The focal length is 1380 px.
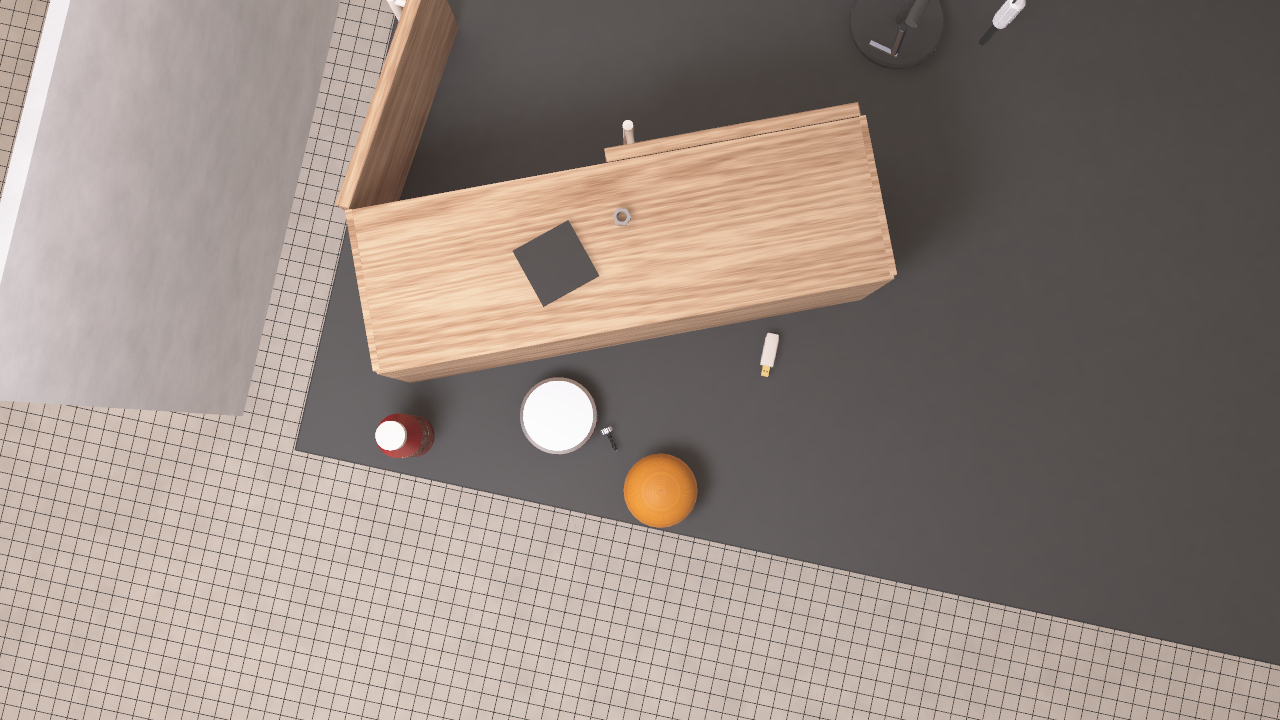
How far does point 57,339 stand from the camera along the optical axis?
157.3 cm

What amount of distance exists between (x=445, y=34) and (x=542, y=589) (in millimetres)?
1117

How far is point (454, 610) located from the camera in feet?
7.698

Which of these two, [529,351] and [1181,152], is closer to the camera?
[529,351]

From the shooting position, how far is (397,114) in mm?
1429

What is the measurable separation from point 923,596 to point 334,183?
123.8 cm

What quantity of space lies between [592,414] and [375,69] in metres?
1.128

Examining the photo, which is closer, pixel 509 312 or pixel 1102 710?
pixel 509 312

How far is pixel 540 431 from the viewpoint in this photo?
4.969 feet

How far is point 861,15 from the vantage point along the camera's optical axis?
156.4cm

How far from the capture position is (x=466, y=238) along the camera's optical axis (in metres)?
1.357

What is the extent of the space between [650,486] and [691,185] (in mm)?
330

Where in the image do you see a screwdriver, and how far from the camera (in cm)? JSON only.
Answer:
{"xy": [1003, 18], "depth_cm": 140.9}

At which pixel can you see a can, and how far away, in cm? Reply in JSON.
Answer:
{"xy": [558, 415], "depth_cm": 151.6}

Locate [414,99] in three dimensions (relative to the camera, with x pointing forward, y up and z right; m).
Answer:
(1.480, 0.280, -0.242)

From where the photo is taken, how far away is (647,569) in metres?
2.351

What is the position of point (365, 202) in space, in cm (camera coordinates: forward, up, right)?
(141.7, 16.2, -28.2)

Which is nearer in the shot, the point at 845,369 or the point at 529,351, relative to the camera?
the point at 529,351

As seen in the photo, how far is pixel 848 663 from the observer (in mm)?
2342
